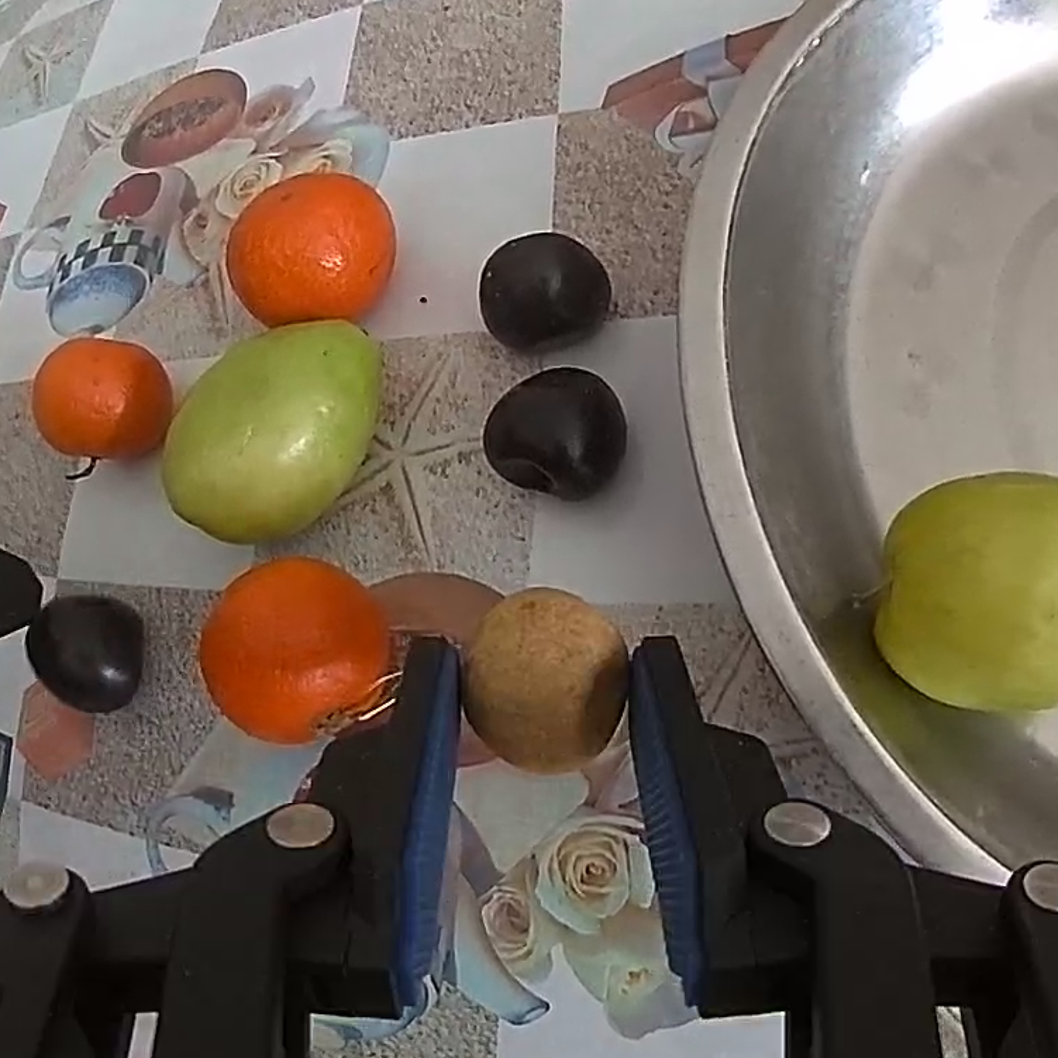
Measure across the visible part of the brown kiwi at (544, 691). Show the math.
Real size ≈ 2.7 cm
Edge pixels: (541, 771), (549, 590)
Size in pixels = √((549 − 541)² + (771 − 590)²) = 181 px
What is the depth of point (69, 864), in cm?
17.4
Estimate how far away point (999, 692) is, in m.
0.11
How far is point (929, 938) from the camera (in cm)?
6.5
